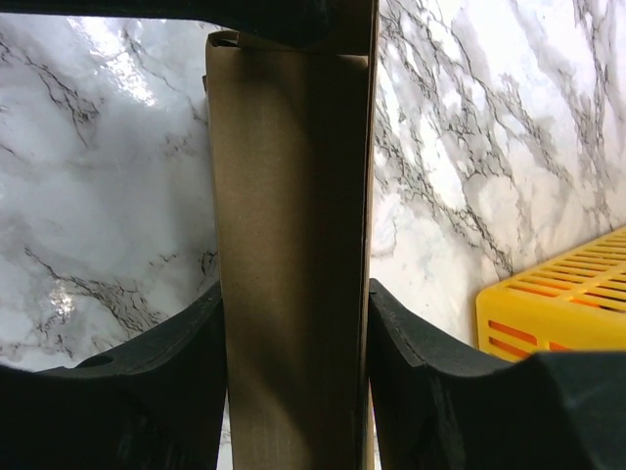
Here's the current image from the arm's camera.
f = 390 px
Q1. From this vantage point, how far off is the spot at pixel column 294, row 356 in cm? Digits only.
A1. 12.4

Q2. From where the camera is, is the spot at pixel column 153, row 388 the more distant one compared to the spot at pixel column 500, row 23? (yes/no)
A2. No

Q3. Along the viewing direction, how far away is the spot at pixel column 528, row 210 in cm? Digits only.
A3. 32.0

